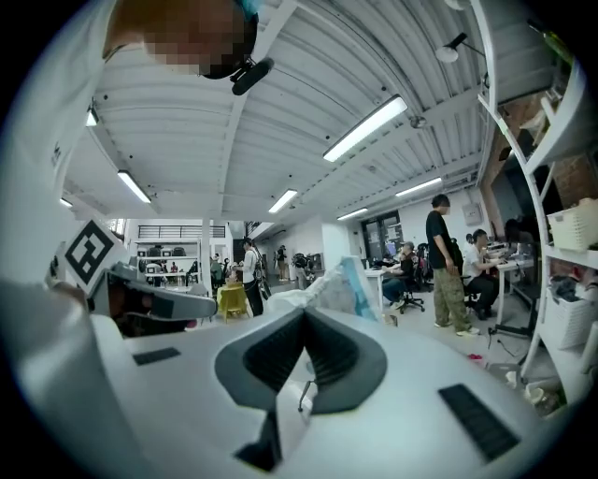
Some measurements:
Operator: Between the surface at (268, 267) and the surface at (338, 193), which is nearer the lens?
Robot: The surface at (338, 193).
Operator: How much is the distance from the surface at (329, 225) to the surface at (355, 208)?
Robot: 1.15 m.
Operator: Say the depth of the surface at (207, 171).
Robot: 2.22 m.
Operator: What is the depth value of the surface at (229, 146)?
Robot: 1.58 m.
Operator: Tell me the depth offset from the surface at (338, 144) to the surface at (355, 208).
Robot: 3.19 m.
